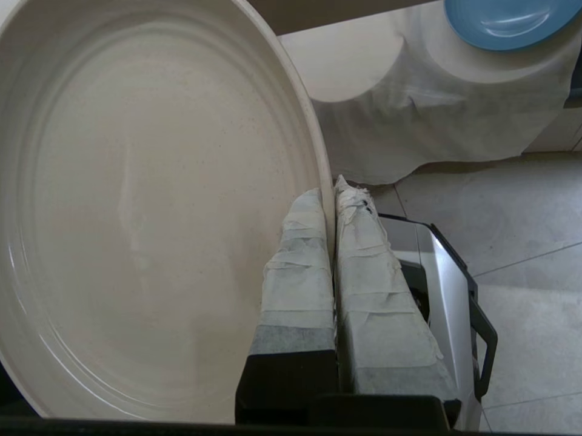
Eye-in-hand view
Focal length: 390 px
Estimate how far from the lens the light blue plate @ (507, 21) is. (in centimetres)
58.4 centimetres
Need depth of the cream plate @ (138, 205) from the camera. (in centimetres)
19.3 centimetres
Does pixel (26, 333) sit beyond the 10 centimetres mark from the camera? Reply YES or NO.
YES
i need the depth for pixel (402, 34)
(in centimetres)
66.5 centimetres
The cream plate @ (138, 205) and the light blue plate @ (507, 21): distance? (in centimetres)
63.2 centimetres
